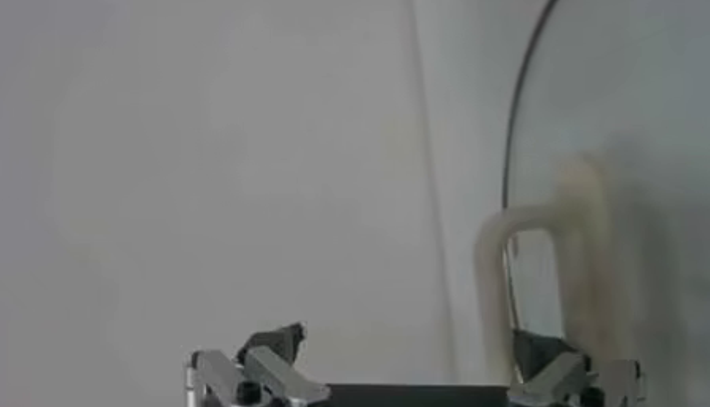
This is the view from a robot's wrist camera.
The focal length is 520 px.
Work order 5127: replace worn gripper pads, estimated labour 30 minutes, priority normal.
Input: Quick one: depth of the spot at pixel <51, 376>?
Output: Roughly 53.1cm.
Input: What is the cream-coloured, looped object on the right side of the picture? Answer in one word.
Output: Handle
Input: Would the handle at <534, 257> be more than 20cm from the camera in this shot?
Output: Yes.
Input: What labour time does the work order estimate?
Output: 30 minutes
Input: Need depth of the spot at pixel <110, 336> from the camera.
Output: Roughly 53.1cm.
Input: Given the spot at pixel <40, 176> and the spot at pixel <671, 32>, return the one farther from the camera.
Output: The spot at pixel <40, 176>.
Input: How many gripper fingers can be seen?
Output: There are two gripper fingers.
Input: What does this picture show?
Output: A two-fingered gripper at the bottom edge faces a plain pale surface, with a blurry cream-coloured handle and a thin dark curved line on the right.
